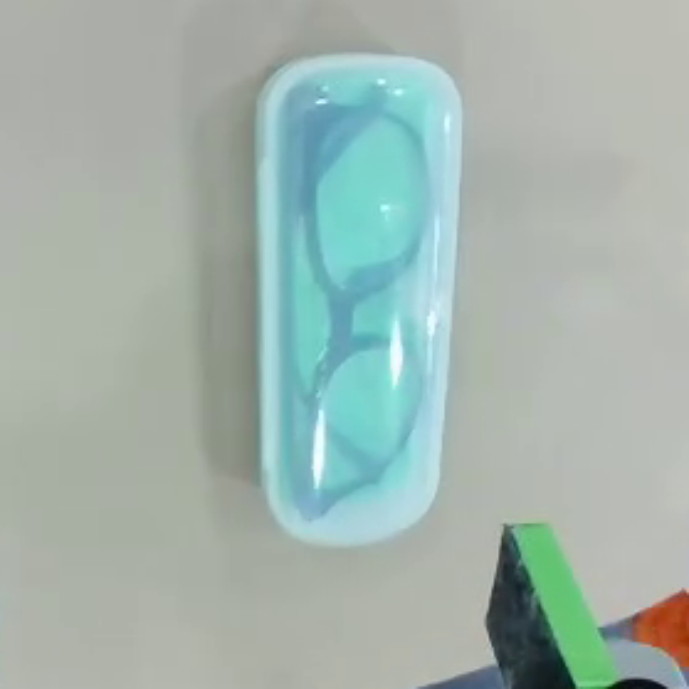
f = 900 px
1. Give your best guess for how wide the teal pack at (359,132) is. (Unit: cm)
6.5 centimetres
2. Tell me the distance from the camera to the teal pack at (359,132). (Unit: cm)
26.1 centimetres
